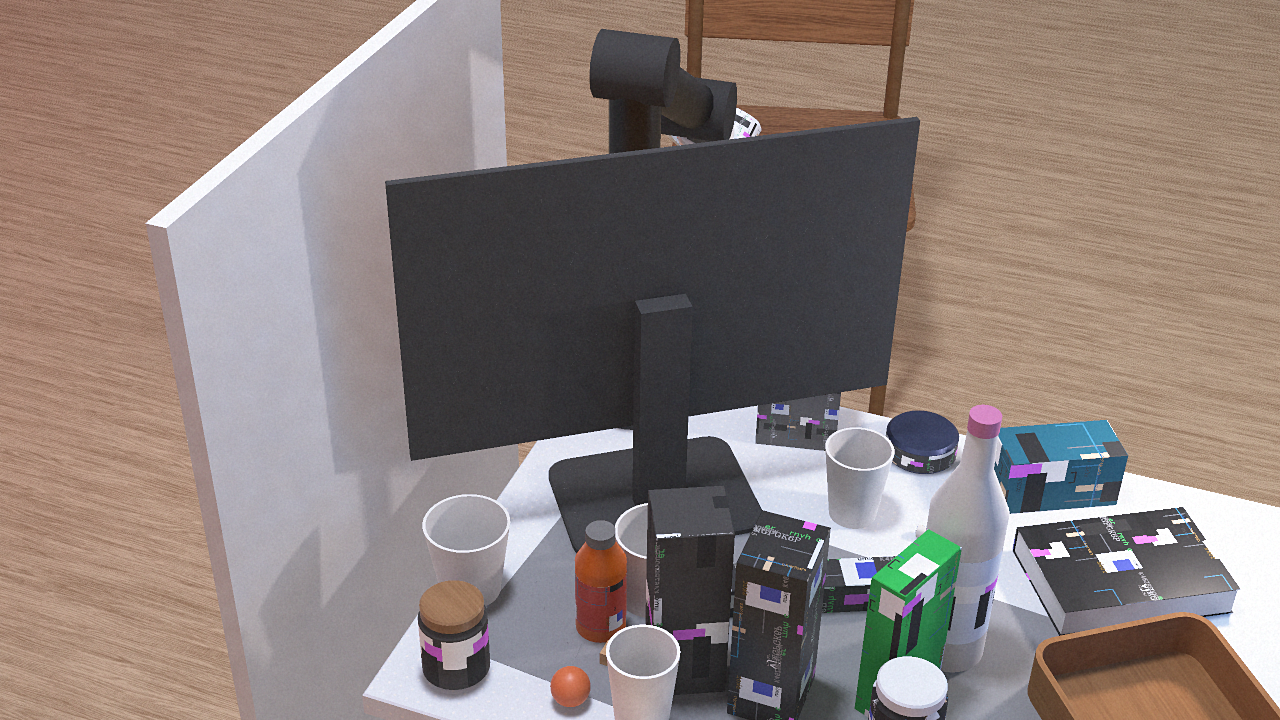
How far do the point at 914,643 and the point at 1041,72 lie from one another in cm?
308.3

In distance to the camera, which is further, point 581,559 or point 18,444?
point 18,444

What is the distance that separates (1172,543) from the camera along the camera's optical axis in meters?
1.76

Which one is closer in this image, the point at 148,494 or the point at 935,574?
the point at 935,574

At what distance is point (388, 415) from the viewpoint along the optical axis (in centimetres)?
183.5

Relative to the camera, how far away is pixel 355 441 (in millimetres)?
1769

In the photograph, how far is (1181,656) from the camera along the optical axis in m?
1.67

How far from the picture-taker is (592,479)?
6.150ft

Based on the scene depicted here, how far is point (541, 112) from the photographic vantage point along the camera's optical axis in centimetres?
411.6

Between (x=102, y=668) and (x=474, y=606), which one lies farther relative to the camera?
(x=102, y=668)

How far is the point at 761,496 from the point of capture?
1.87 metres

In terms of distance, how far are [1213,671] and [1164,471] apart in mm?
1410

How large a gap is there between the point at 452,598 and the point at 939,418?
659 millimetres

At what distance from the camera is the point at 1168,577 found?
1718mm

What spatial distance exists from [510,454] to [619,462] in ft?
1.23

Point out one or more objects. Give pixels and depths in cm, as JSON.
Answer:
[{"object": "bottle", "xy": [600, 584], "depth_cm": 163.0}, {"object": "can", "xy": [923, 441], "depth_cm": 190.0}]

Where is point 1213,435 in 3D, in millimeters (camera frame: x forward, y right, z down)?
(3080, 1085, 143)

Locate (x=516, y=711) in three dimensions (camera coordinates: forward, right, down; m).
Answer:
(1.602, -0.122, 0.346)
